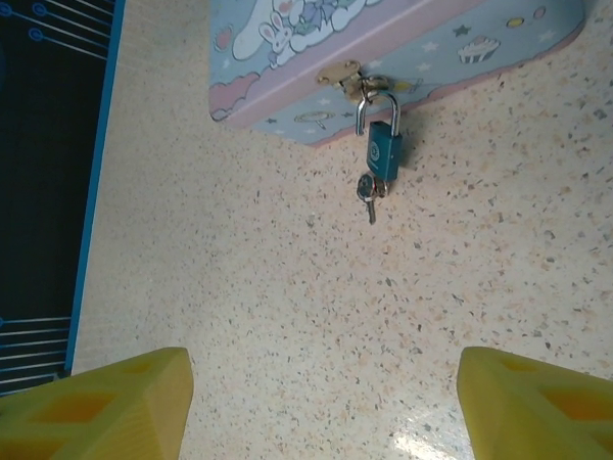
Operator: Depth to the pale blue cartoon tin seen at (419, 31), please.
(A) 5.9 centimeters (B) 9.4 centimeters (C) 15.0 centimeters (D) 23.9 centimeters
Robot: C
Operator: Identify whether the key seen at (367, 190) is left or right of the gripper in the image.
(A) right (B) left
Robot: A
Operator: Is the closest approach of the TCP's axis to the small teal padlock seen at (383, 151) within 2 centimeters?
(A) Yes (B) No
Robot: B
Operator: Per the end effector's camera, does it need to go up or down to point at the pale blue cartoon tin seen at (419, 31)?
(A) up (B) down
Robot: A
Operator: How far does the key seen at (367, 190) lie from the point of view of this shot?
(A) 38.5 centimeters (B) 23.3 centimeters
Robot: B
Operator: Is the pale blue cartoon tin seen at (419, 31) left or right of the gripper, and by how much?
(A) right: 3.6 centimeters (B) left: 3.6 centimeters
Robot: A
